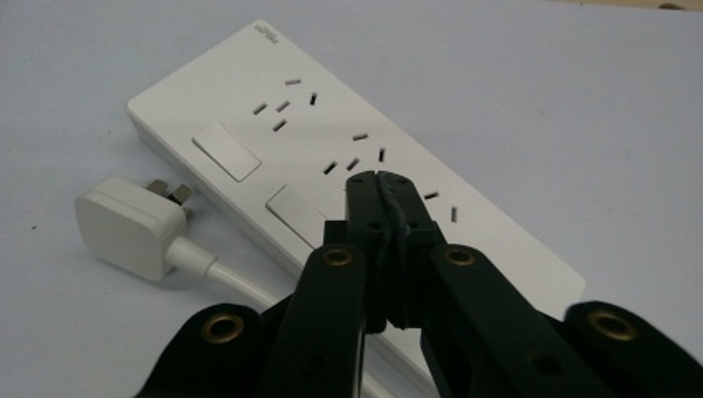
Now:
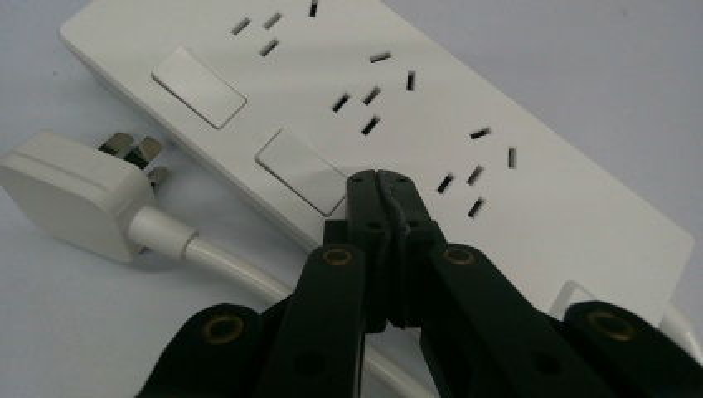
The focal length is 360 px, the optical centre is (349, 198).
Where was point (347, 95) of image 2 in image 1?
[335, 163]
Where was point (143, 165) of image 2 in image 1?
[179, 205]
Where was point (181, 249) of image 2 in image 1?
[205, 269]
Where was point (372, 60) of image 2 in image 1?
[354, 139]
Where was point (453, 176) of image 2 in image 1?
hidden
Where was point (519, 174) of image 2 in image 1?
[460, 227]
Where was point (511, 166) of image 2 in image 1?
[453, 221]
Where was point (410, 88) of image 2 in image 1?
[381, 160]
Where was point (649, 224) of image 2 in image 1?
[553, 268]
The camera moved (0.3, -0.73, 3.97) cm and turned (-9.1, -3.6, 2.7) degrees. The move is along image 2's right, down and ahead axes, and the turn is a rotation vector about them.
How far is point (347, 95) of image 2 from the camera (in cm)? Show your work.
Same point in image 1: (335, 163)
Lens distortion: small
Without the rotation = (335, 163) rotated by (9.1, 3.6, -2.7) degrees = (355, 104)
Shift in y = 104 − 95 = 9 px, too small to triangulate
Depth by eye ≈ 12.0 cm
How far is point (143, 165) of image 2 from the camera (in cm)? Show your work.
Same point in image 1: (179, 205)
Lens distortion: small
Without the rotation = (179, 205) rotated by (9.1, 3.6, -2.7) degrees = (204, 155)
Shift in x = 204 − 143 = 61 px
Pixels from centre = 204 − 349 = -145 px
Depth = (focal length × move right − pixels from centre × move ahead) ÷ shift = (360 × 0.3 − (-145) × 3.97) ÷ 61 = (108 − (-575.65)) ÷ 61 = 683.65 ÷ 61 = 11.2 cm
